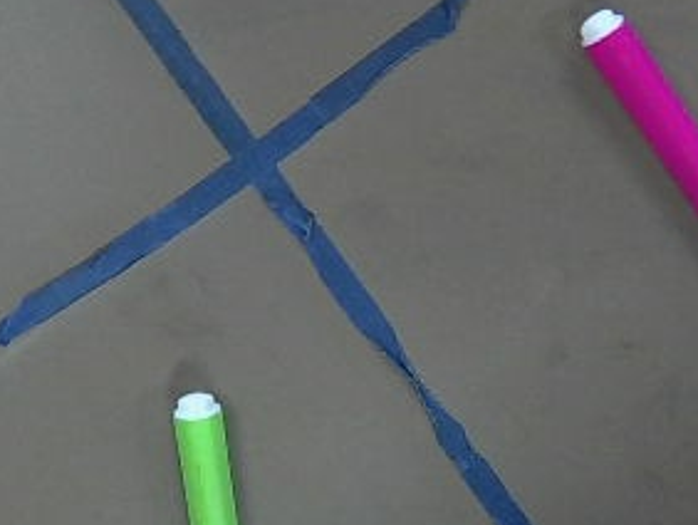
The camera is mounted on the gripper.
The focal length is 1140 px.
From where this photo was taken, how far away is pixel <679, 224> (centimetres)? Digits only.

38.9

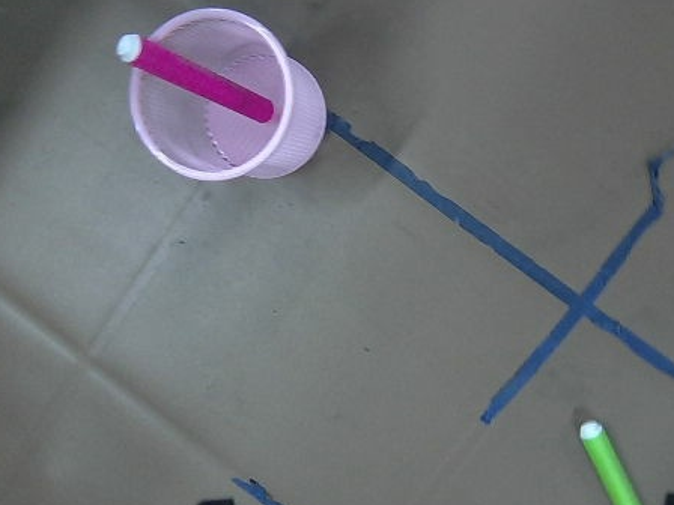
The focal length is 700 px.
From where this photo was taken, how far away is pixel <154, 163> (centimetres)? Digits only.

48.8

